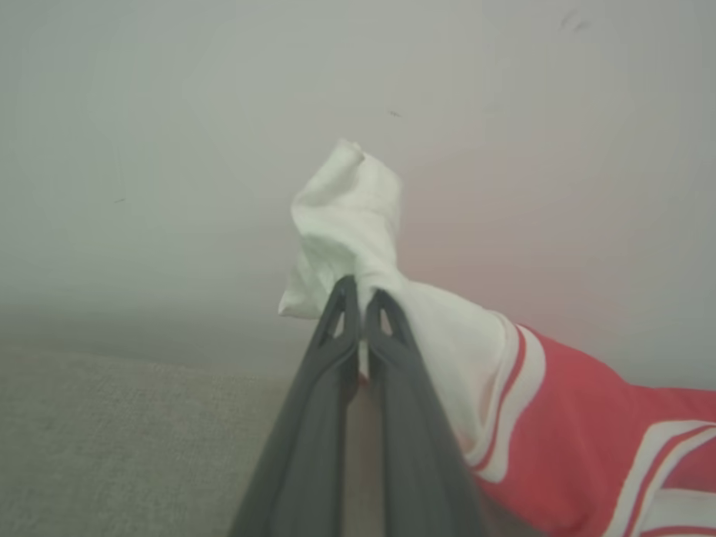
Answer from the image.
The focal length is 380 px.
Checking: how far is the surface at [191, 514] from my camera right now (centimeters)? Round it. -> 19 centimeters
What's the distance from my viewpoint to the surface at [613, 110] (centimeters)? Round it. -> 28 centimeters
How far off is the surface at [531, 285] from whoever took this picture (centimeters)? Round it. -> 37 centimeters
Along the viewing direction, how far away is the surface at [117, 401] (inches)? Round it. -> 9 inches
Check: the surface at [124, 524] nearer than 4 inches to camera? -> No
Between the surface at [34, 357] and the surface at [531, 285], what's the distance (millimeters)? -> 403 millimeters
